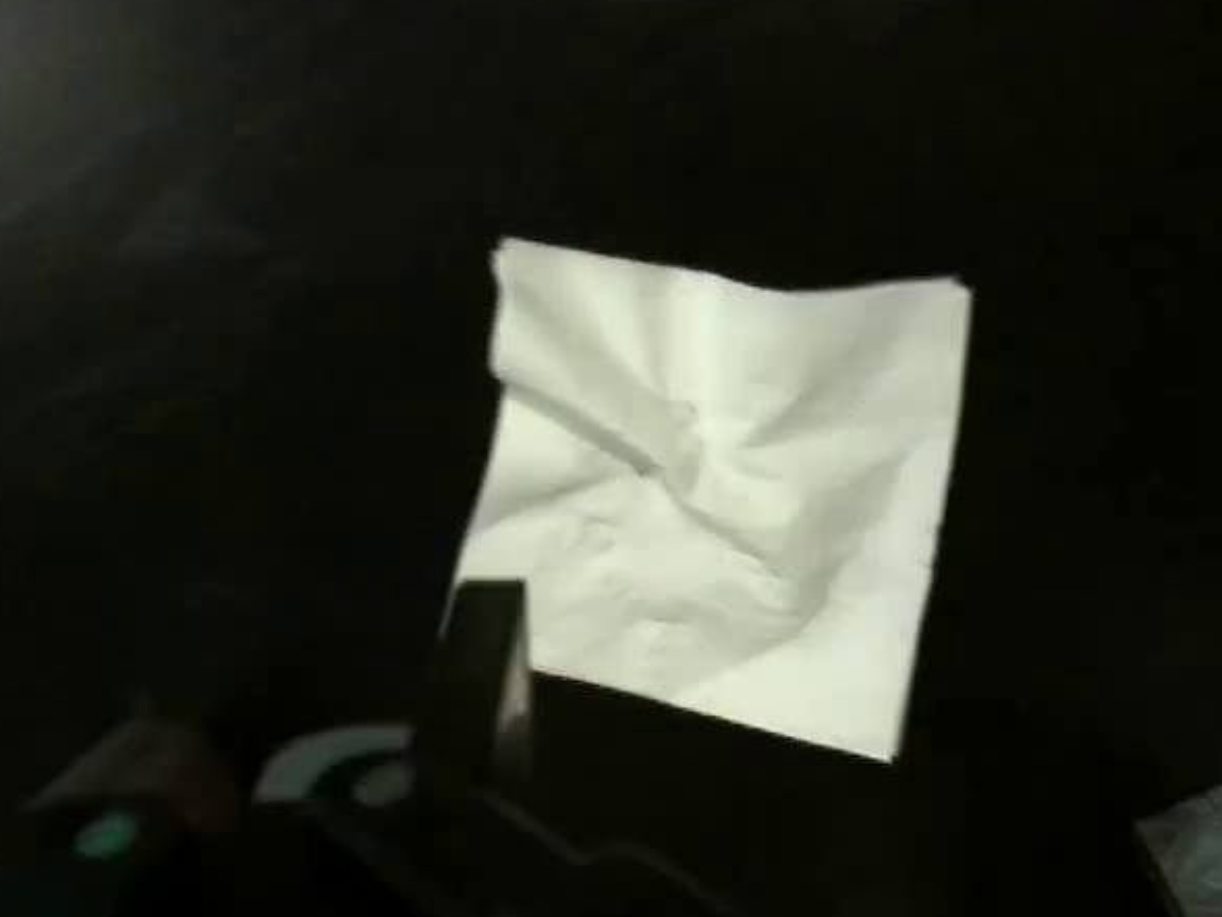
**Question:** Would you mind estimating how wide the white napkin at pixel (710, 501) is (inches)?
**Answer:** 6 in

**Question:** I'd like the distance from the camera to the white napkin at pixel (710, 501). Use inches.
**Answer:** 20 in

